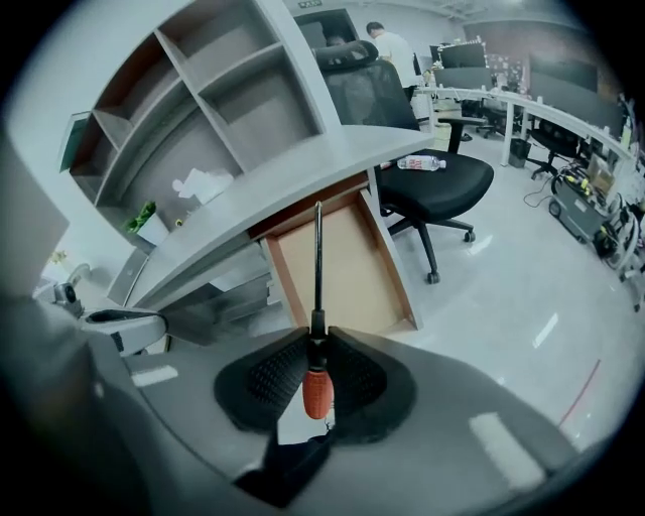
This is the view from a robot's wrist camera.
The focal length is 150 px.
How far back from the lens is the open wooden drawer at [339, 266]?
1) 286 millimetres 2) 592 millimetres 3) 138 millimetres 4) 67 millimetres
1
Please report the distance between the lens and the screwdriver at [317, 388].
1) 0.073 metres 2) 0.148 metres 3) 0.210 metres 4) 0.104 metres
4
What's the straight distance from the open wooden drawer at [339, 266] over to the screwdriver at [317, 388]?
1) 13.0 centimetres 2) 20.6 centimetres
2
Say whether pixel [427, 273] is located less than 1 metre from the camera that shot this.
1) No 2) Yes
2
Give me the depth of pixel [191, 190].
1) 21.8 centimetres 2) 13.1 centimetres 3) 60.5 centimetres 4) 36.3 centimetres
4
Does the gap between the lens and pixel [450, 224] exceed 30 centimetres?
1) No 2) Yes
2
